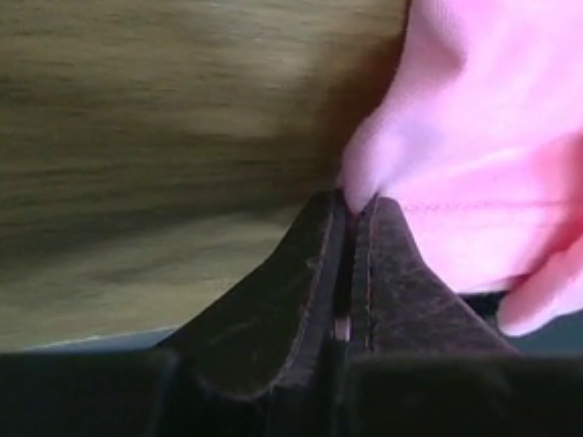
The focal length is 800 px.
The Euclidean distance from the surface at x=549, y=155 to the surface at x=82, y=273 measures 4 inches.
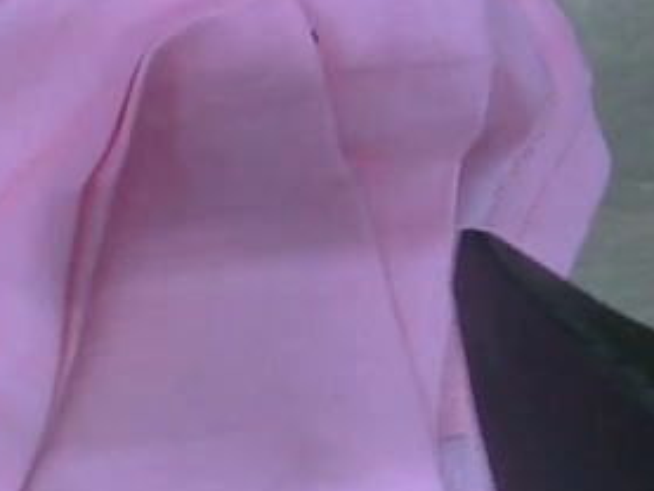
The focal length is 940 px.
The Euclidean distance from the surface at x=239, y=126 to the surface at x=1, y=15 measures 2 inches.
